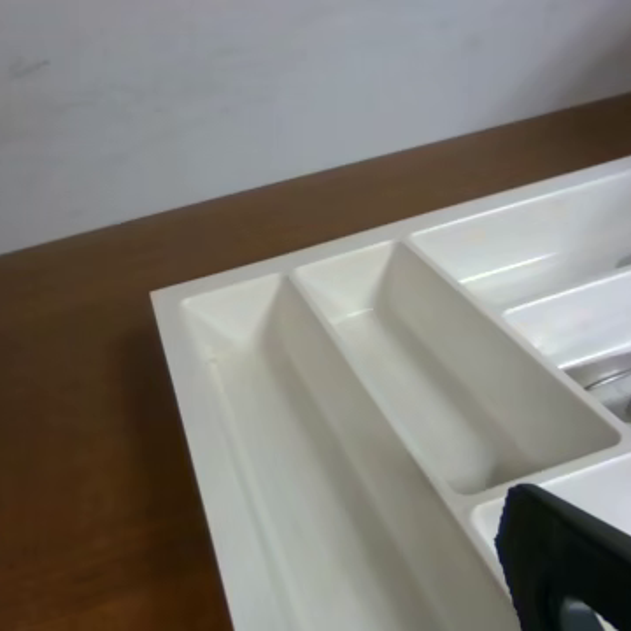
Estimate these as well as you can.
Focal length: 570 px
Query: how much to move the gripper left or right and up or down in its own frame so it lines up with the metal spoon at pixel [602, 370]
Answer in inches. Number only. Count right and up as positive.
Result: (8.1, -3.7)
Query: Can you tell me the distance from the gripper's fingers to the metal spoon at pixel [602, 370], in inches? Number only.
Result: 11.9
